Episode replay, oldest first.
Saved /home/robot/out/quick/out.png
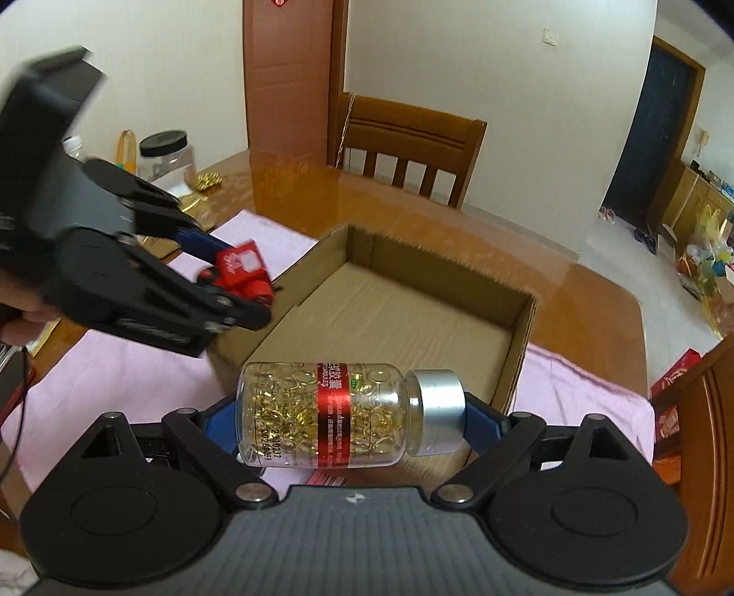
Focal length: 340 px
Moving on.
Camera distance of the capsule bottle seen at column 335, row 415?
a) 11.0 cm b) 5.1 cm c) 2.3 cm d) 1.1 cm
a
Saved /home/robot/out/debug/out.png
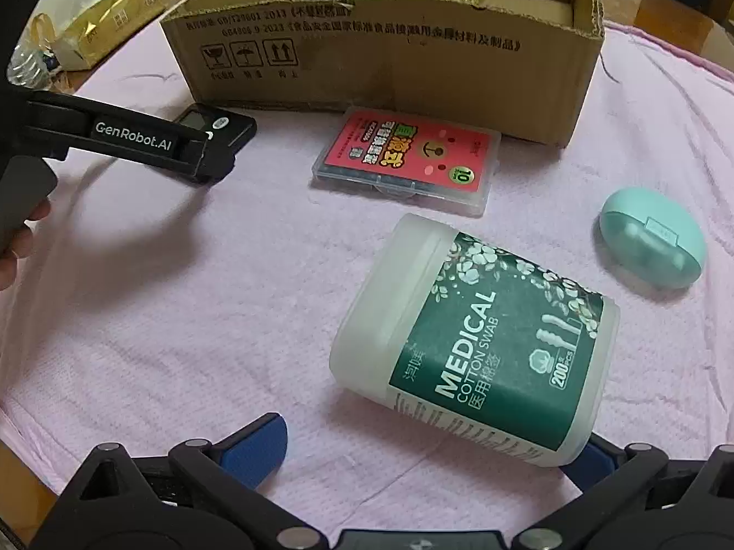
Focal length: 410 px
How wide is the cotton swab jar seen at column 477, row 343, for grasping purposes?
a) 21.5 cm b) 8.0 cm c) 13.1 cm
b
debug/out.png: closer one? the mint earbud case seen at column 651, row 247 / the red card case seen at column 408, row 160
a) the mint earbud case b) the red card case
a
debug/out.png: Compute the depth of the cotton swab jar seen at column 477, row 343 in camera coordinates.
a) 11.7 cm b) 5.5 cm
a
